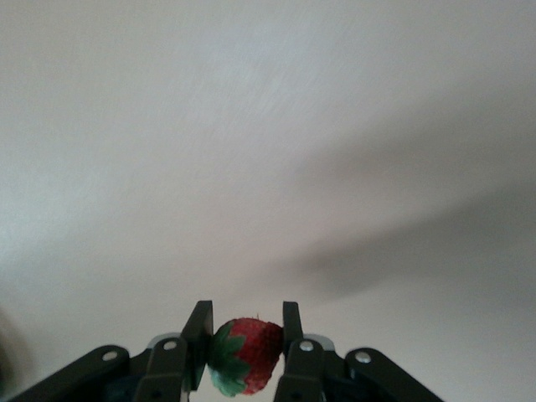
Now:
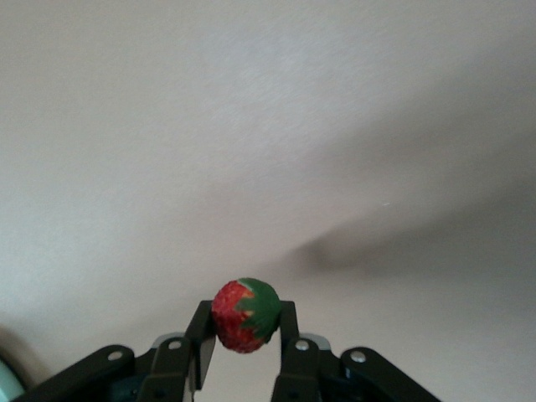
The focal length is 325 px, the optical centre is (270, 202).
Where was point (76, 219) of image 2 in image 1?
[61, 175]
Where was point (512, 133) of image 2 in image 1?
[495, 117]
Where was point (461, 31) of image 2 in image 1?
[460, 17]
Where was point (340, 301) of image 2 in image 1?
[324, 268]
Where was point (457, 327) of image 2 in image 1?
[430, 296]
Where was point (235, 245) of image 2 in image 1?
[227, 209]
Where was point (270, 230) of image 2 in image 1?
[264, 196]
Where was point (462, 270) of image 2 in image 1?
[439, 243]
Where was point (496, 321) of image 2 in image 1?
[464, 290]
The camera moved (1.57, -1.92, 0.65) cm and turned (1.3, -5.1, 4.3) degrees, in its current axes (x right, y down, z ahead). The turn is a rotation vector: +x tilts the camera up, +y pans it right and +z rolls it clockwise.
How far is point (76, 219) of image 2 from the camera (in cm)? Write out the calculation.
Same point in image 1: (61, 175)
Lens distortion: small
Corrected for the turn = (61, 175) rotated by (-1.3, 5.1, -4.3) degrees = (99, 197)
Shift in x = 99 - 76 = 23 px
Pixels from centre = 99 - 270 = -171 px
Depth = (focal length * move right - pixels from centre * move ahead) / shift = (325 * 1.57 - (-171) * 0.65) / 23 = (510.25 - (-111.15)) / 23 = 621.4 / 23 = 27.0 cm
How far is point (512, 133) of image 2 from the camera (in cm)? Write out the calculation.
Same point in image 1: (495, 117)
Lens distortion: small
Corrected for the turn = (495, 117) rotated by (-1.3, 5.1, -4.3) degrees = (532, 101)
Shift in y = 101 - 133 = -32 px
Pixels from centre = 101 - 202 = -101 px
Depth = (focal length * move down - pixels from centre * move ahead) / shift = (325 * (-1.92) - (-101) * 0.65) / (-32) = (-624 - (-65.65)) / (-32) = -558.35 / (-32) = 17.4 cm
